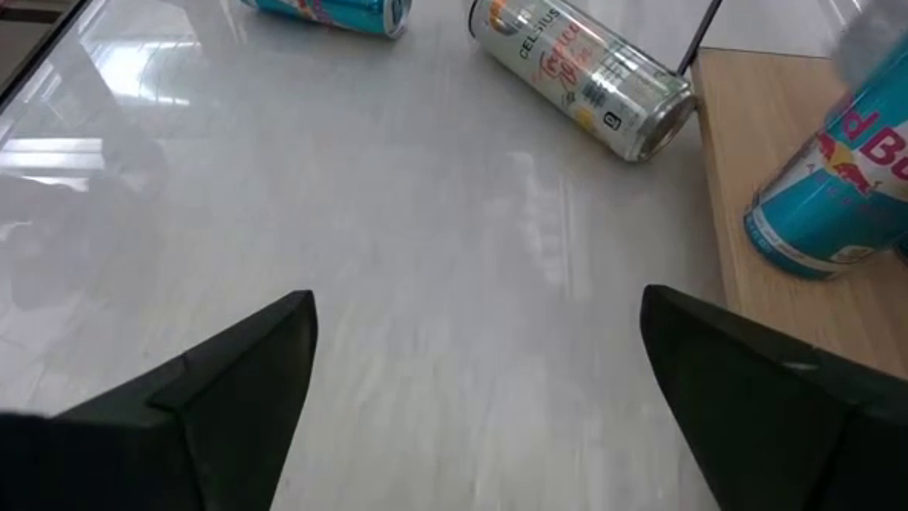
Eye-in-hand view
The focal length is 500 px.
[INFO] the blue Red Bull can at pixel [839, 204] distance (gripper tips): 17.2 cm.
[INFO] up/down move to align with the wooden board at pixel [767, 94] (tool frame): Up: 3.0 cm.
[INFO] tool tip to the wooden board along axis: 20.7 cm.
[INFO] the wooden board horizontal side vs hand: Right.
